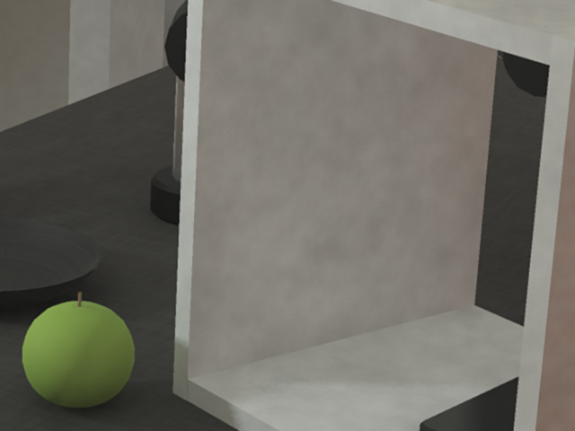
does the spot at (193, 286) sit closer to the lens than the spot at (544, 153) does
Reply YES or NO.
NO
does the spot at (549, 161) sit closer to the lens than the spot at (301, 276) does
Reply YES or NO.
YES
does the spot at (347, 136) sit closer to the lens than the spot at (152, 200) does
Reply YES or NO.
YES
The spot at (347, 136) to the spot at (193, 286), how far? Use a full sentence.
From the spot at (347, 136) to the spot at (193, 286) it is 0.16 m.
